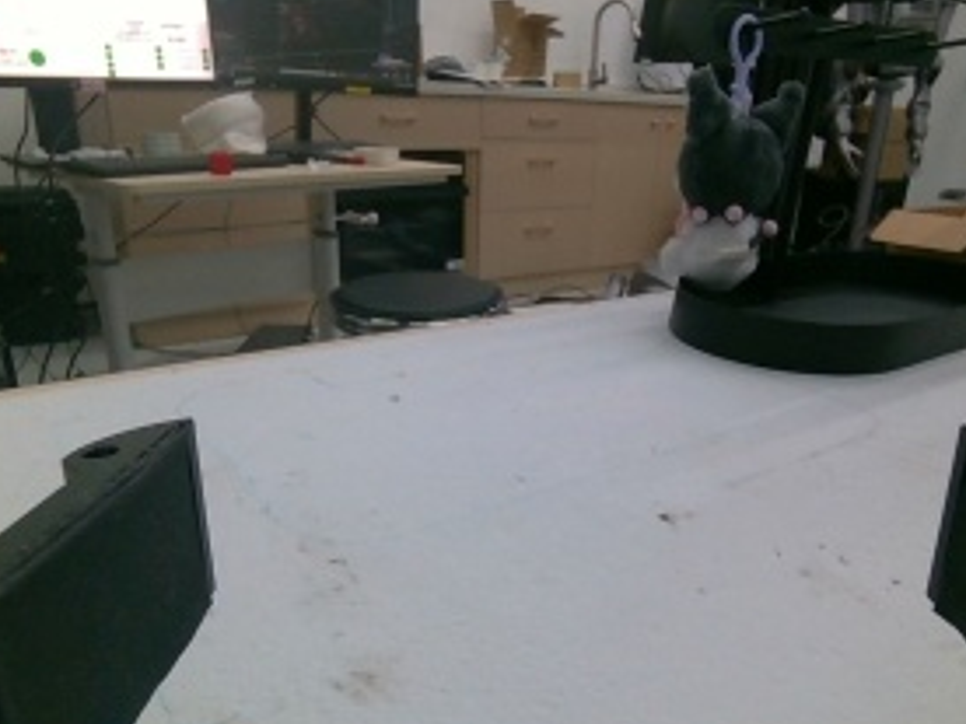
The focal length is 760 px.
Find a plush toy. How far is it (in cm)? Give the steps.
Pixel: (733, 159)
Endpoints: (713, 285), (743, 105)
Size in pixels = √((743 − 713)² + (285 − 105)²) = 182 px
Physical size ≈ 11.0 cm
Distance = focal length × physical size / size in pixels = 760 × 11.0 / 182 = 45.9 cm
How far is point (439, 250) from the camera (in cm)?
291.9
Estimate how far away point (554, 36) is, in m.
3.065
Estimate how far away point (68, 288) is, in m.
2.334
